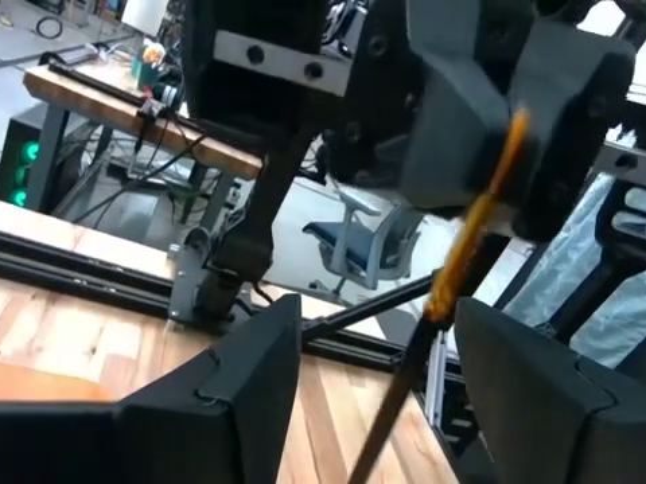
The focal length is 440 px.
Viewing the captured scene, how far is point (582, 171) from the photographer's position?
123mm

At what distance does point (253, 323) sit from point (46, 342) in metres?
0.510

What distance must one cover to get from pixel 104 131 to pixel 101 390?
91.71 inches

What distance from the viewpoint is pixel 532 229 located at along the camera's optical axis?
131mm

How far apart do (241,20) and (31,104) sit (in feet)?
12.927

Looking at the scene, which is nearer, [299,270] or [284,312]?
[284,312]

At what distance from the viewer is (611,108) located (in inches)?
4.67

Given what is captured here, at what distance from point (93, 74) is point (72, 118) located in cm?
20.4

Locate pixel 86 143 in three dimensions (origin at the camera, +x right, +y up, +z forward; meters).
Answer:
(-1.097, 0.460, 2.059)

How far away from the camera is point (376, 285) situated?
2006mm

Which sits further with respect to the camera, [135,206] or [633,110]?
[135,206]

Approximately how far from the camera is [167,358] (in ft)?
1.816

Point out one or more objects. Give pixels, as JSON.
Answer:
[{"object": "thin paintbrush", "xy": [478, 217]}]

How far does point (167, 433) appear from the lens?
0.137 feet

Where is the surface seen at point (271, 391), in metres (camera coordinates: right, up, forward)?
(-0.009, -0.027, 0.077)

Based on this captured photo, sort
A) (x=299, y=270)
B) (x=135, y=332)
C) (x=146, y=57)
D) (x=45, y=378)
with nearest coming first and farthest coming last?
(x=45, y=378)
(x=135, y=332)
(x=146, y=57)
(x=299, y=270)

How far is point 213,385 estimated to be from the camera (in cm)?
6.3

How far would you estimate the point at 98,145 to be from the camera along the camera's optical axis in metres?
2.305
